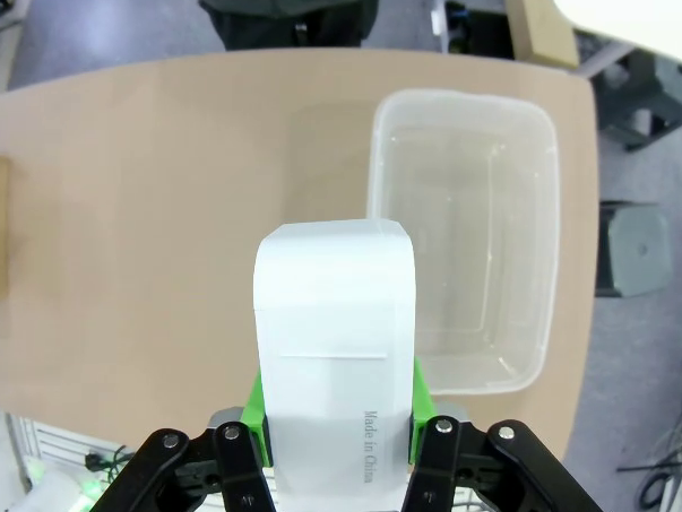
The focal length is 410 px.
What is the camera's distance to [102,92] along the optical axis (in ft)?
1.722

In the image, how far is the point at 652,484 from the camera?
143.6 cm

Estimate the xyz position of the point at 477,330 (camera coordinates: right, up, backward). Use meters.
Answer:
(0.183, -0.099, -0.528)

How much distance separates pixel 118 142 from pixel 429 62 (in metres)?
0.455

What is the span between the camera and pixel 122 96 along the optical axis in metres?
0.525

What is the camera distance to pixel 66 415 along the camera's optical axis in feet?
1.828

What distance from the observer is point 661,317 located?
1.404m

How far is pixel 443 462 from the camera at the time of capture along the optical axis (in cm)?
9.1

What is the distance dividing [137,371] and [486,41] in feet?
4.794

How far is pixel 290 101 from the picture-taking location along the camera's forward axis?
0.520 meters

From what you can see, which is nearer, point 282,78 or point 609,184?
point 282,78

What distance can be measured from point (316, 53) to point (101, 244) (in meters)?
0.410

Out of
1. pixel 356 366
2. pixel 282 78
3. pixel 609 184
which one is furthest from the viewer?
pixel 609 184

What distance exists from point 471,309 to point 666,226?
96.4cm

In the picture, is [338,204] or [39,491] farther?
[39,491]

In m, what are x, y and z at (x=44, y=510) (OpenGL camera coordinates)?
(-0.610, -0.521, -0.570)

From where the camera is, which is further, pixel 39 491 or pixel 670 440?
pixel 670 440

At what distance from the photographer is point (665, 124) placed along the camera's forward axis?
1.164 metres

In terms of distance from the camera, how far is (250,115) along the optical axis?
0.522 m

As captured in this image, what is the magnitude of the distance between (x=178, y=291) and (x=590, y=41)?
171.1 centimetres

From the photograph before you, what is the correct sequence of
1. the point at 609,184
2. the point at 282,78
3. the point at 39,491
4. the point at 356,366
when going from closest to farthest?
the point at 356,366 → the point at 282,78 → the point at 39,491 → the point at 609,184

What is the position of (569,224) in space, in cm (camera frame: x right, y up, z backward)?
(31.9, 4.6, -51.7)

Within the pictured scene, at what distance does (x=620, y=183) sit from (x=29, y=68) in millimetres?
2699
